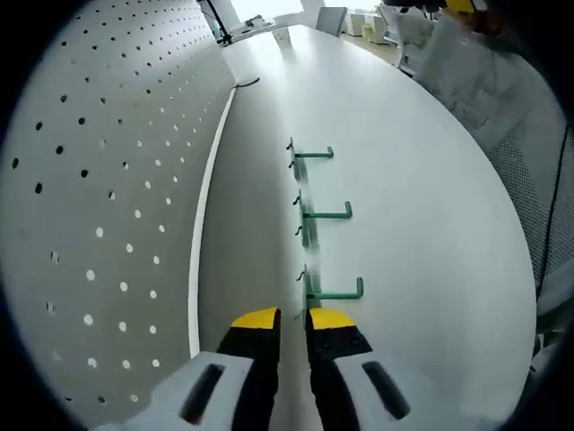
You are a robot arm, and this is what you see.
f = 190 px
Question: Work out how far the spot at (x=290, y=201) is from the camera's viewpoint. I need it in cm.
Answer: 16.5

Question: Can you tell if the spot at (x=151, y=238) is more than 6.4 cm away from the camera?
Answer: yes

Question: Between the spot at (x=173, y=114) and the spot at (x=156, y=289), which is at greater depth?
Answer: spot at (x=173, y=114)

Question: The spot at (x=327, y=99) — depth? I need it in cm.
Answer: 22.9

Question: Say how much deeper the spot at (x=272, y=259) sits than the spot at (x=404, y=304). I need it in cm.
Answer: 4.0

Question: Now find how far the spot at (x=156, y=289) is from the spot at (x=290, y=201). I need it in cm.
Answer: 13.1

